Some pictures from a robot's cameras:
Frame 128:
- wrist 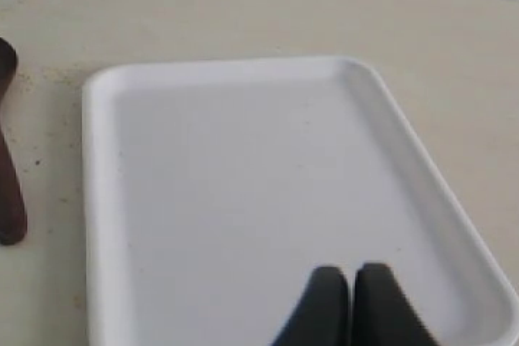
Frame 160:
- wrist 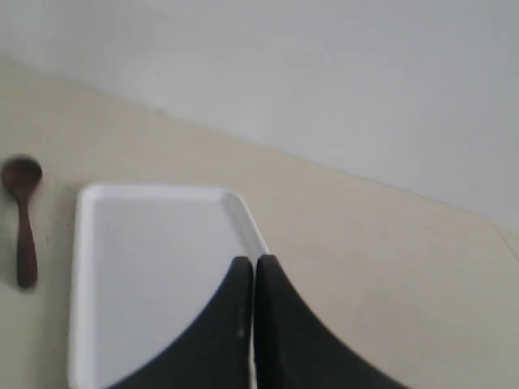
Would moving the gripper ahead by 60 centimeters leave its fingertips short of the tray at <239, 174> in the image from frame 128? Nope.
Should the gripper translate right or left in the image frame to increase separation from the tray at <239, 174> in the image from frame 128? Right.
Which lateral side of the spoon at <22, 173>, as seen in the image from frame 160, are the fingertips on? Right.
